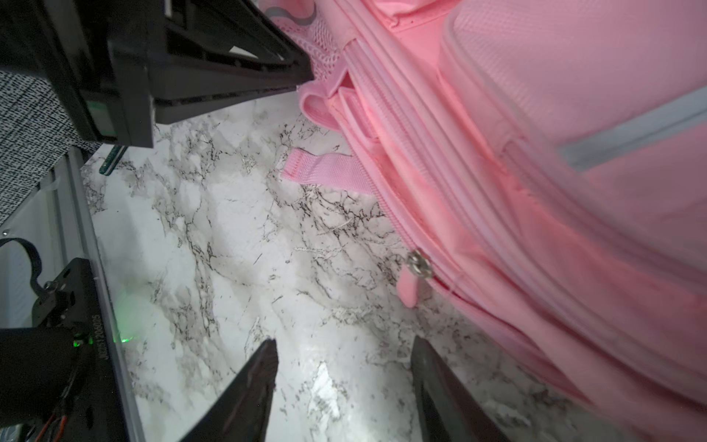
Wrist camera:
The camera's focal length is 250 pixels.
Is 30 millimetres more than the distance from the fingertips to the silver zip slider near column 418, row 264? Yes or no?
No.
